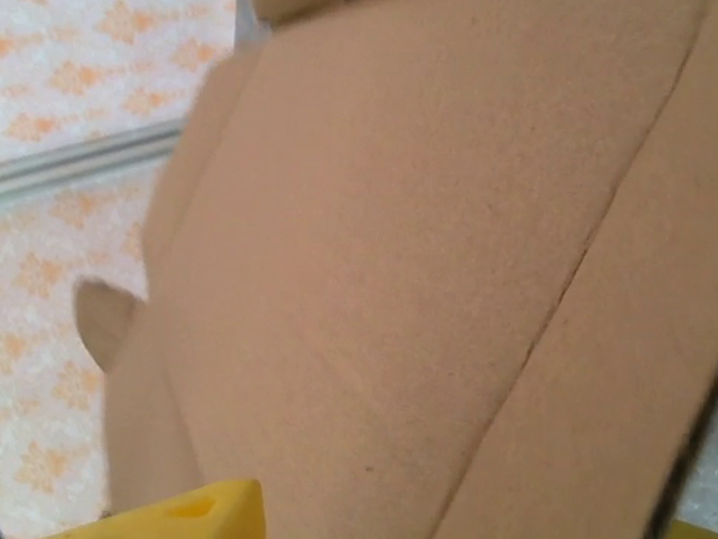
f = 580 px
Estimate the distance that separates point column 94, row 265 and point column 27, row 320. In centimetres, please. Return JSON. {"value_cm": 9.6}
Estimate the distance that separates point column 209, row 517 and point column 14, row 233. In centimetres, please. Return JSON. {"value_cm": 75.0}
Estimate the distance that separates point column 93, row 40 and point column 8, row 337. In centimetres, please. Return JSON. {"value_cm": 34.7}
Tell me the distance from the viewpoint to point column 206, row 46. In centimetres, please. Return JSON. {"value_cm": 64.5}
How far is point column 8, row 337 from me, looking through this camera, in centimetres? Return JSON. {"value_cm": 67.9}
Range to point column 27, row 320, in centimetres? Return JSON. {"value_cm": 68.8}
